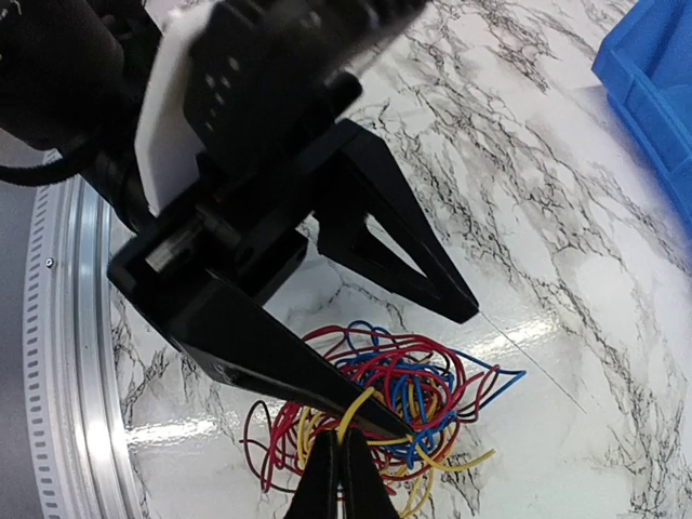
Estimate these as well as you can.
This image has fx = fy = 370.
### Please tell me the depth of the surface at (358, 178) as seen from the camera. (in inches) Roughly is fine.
Roughly 5 in.

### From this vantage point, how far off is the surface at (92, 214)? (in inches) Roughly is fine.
Roughly 11 in.

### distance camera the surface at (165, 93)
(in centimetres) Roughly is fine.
Roughly 6 cm.

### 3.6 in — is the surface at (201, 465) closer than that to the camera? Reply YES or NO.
NO.

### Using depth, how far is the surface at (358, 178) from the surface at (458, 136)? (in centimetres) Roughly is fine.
Roughly 16 cm.

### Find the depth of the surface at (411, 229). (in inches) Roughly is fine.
Roughly 5 in.

